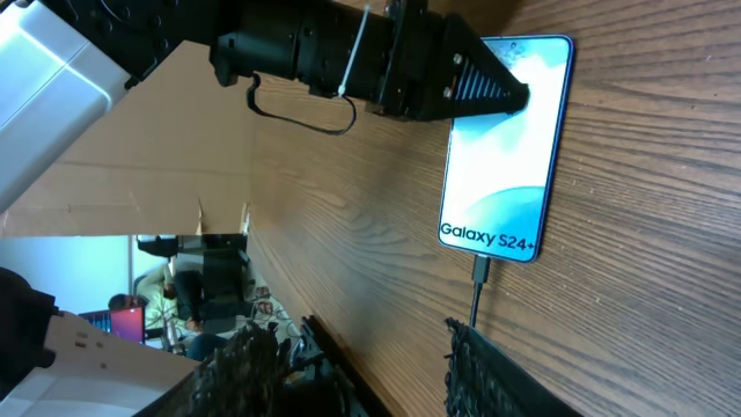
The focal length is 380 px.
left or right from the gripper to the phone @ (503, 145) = right
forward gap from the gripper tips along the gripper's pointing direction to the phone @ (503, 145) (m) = 0.206
